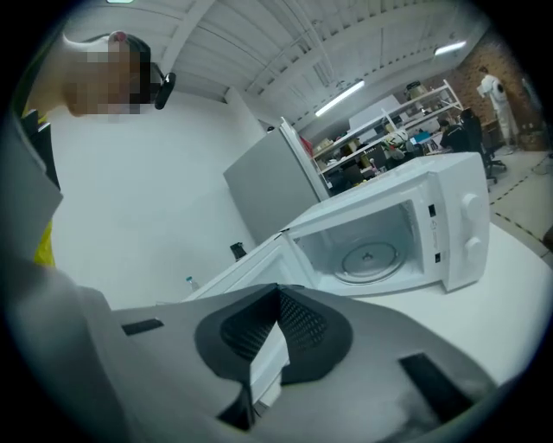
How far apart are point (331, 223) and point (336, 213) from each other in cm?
2.6

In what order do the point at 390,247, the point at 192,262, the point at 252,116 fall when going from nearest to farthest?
the point at 390,247 < the point at 192,262 < the point at 252,116

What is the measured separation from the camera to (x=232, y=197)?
983 mm

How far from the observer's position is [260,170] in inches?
29.11

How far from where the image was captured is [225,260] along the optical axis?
0.775m

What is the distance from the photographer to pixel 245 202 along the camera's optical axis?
2.770ft

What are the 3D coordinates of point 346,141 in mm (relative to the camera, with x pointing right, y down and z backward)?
(1625, -1842, -2585)

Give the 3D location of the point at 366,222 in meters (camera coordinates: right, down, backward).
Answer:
(0.348, 0.011, -0.453)

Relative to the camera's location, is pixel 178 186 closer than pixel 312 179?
No

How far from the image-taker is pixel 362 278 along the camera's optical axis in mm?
300

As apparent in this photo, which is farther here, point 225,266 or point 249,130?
point 249,130

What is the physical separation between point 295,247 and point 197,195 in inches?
30.10

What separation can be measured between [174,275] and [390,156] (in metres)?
2.170

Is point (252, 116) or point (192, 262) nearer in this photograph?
point (192, 262)

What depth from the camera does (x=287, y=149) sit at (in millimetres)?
645

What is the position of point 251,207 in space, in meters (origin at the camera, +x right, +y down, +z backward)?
(-0.173, -0.084, -0.837)

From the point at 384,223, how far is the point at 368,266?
0.199 metres

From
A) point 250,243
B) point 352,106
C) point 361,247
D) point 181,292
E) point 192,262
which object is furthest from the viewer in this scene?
point 352,106

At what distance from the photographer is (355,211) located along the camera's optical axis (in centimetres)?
22.8

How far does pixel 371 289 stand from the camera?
25.6cm

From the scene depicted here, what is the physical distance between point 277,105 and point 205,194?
2407 mm

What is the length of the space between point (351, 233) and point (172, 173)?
107.1 centimetres

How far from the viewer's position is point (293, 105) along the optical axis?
217.1 cm
